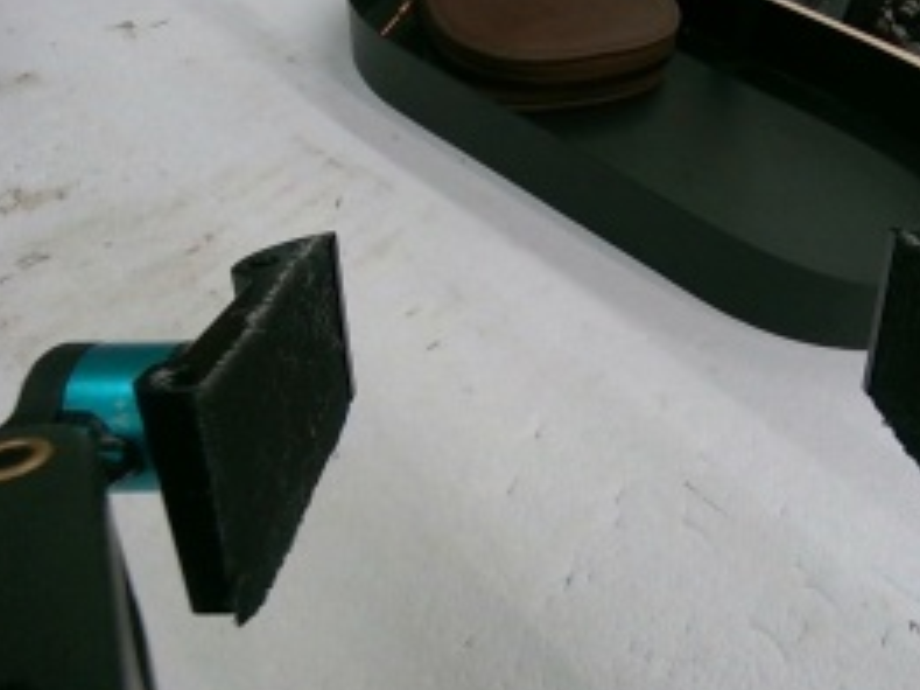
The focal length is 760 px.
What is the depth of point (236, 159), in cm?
27.4
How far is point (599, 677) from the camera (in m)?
0.169
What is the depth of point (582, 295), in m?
0.247
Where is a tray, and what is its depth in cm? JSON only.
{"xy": [788, 278], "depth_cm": 22.9}
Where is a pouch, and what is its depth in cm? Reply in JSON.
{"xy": [540, 12], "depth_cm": 31.5}
